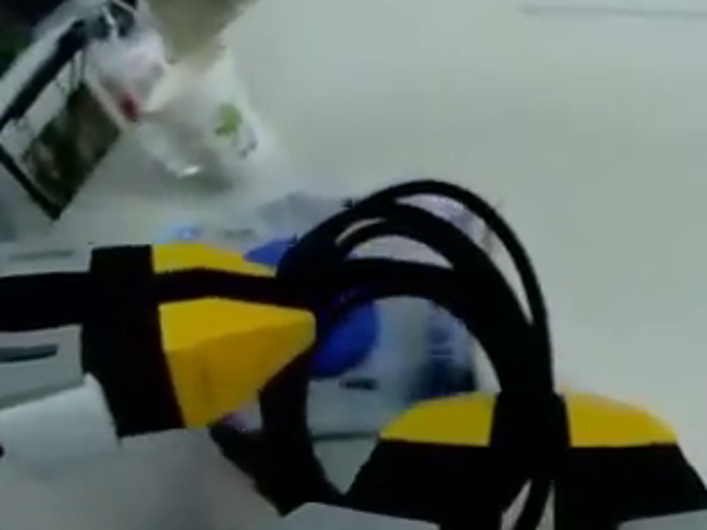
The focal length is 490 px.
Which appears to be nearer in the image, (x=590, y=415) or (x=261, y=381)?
(x=590, y=415)

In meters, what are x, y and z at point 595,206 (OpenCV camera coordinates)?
(0.109, -0.025, 0.202)

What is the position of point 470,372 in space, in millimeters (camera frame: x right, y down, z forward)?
(41, 39, 172)

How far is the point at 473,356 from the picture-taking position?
0.173 metres

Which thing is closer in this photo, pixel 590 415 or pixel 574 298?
pixel 590 415

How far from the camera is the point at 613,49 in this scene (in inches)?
10.07

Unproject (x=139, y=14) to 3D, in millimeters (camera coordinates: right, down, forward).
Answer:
(-178, -170, 313)

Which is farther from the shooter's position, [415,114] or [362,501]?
[415,114]

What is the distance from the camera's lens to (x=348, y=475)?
0.623 ft

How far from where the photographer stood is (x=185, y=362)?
117mm

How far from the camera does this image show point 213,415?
12.4cm

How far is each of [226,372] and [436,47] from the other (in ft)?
1.000

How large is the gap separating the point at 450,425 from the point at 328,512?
33mm

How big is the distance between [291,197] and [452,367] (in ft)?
0.495

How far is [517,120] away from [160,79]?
257 mm

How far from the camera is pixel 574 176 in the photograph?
0.217 m

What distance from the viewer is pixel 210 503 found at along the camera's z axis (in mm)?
213

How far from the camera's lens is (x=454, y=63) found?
1.041ft

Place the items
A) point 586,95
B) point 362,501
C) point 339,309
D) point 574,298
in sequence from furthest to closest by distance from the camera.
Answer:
1. point 586,95
2. point 574,298
3. point 339,309
4. point 362,501

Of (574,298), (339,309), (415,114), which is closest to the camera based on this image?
(339,309)

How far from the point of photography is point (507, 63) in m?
0.292

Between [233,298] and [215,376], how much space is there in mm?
31

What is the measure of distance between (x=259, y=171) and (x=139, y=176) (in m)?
0.177
